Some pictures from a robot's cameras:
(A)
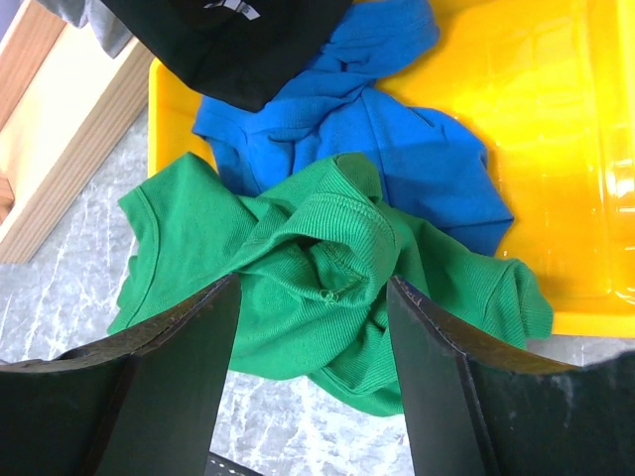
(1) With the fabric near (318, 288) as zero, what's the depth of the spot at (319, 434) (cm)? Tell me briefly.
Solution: About 11.0cm further away.
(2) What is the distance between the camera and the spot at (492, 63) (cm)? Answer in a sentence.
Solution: Its depth is about 28.6cm.
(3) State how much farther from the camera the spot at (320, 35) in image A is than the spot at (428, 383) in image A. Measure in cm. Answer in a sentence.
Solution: That's about 20.6cm.
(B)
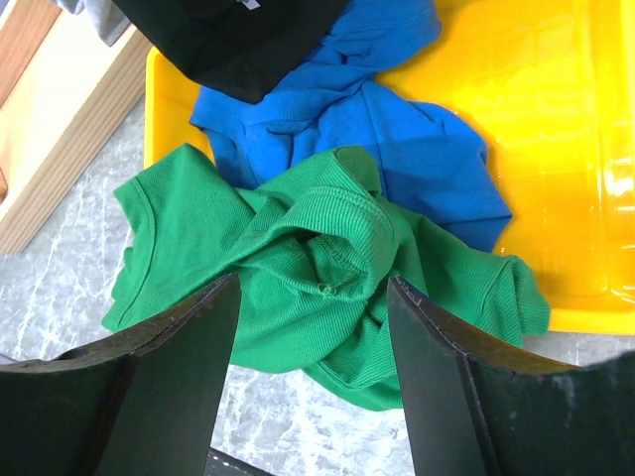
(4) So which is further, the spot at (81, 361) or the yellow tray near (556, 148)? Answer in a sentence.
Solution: I'd go with the yellow tray near (556, 148).
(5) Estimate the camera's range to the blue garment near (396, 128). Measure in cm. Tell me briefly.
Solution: About 29.5cm.
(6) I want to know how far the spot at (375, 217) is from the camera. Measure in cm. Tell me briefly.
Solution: About 19.0cm from the camera.
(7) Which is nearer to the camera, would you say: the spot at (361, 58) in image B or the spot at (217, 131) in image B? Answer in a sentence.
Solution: The spot at (361, 58) in image B is in front.
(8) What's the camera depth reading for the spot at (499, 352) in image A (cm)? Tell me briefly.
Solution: 7.6cm, roughly.
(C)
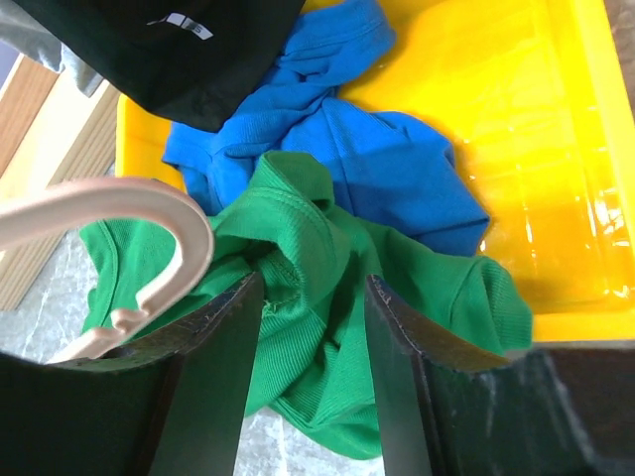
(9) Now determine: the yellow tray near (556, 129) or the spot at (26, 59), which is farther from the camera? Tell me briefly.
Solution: The spot at (26, 59), I'd say.
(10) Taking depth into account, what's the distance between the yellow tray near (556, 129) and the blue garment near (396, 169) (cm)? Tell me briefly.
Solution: Estimated: 9.8cm.
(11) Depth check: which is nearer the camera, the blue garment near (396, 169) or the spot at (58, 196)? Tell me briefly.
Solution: the spot at (58, 196)
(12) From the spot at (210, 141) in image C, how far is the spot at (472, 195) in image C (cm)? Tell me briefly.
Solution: Just about 21.7cm.
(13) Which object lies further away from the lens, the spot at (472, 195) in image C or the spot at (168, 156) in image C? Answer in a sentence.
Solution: The spot at (168, 156) in image C, it's more distant.
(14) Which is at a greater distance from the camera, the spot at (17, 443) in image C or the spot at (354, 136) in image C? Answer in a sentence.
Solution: That's the spot at (354, 136) in image C.
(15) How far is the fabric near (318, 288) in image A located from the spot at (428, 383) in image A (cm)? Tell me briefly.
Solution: 14.2cm
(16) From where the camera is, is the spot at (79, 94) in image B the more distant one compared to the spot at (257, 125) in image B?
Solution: yes
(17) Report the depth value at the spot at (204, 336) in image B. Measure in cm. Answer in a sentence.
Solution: It's about 10.8cm away.
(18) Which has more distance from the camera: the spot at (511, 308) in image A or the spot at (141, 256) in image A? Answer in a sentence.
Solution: The spot at (141, 256) in image A is the more distant one.
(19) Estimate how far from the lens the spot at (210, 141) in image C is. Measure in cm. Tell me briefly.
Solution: Roughly 33.4cm.
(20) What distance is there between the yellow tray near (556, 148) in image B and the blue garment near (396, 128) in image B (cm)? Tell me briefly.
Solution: roughly 11.0cm
